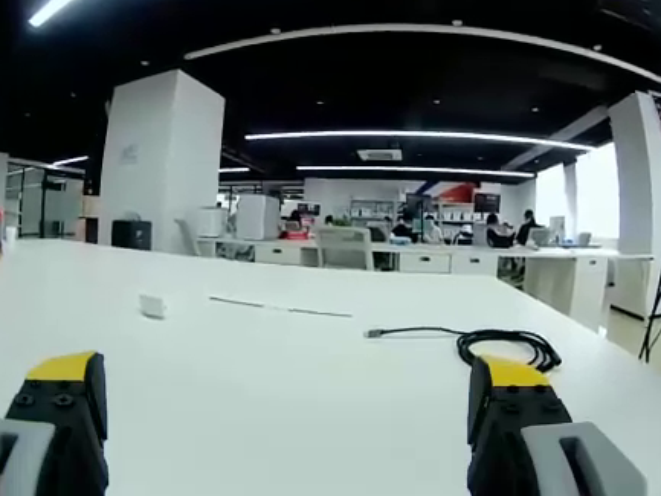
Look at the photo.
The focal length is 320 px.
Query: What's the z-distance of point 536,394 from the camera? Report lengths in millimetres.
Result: Roughly 78 millimeters.
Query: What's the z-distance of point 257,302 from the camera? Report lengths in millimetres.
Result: Roughly 630 millimeters.
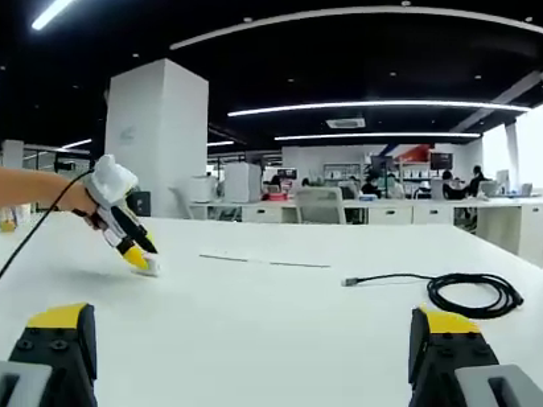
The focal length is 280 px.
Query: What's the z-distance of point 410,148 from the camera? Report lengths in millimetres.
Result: Roughly 5262 millimeters.
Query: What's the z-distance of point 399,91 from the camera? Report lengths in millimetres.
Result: Roughly 4261 millimeters.
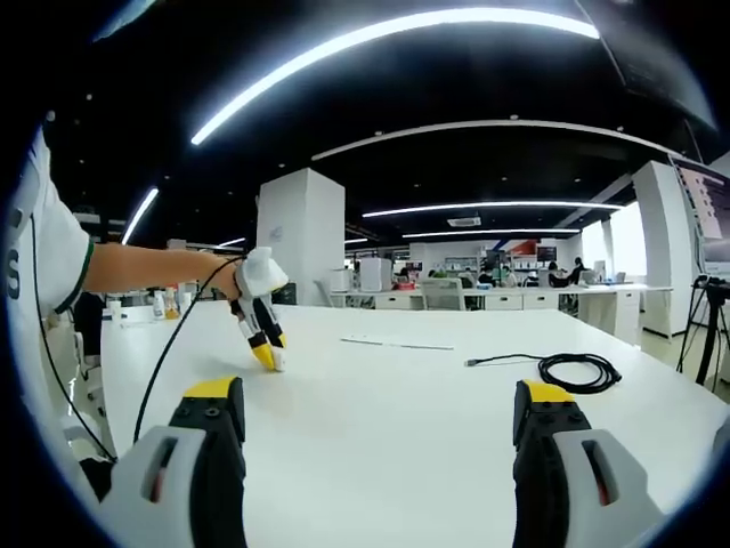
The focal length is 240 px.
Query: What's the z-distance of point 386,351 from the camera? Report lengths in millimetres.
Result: Roughly 518 millimeters.
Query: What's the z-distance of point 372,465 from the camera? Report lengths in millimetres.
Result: Roughly 162 millimeters.
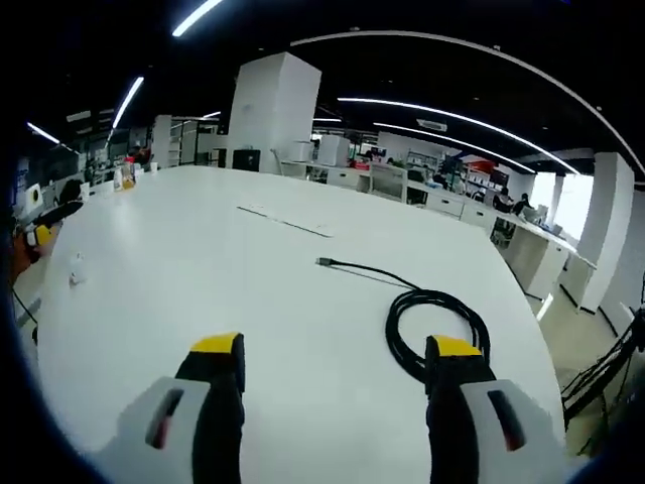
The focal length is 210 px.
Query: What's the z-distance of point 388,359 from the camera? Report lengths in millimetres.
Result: Roughly 179 millimeters.
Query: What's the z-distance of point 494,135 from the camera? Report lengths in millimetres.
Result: Roughly 3696 millimeters.
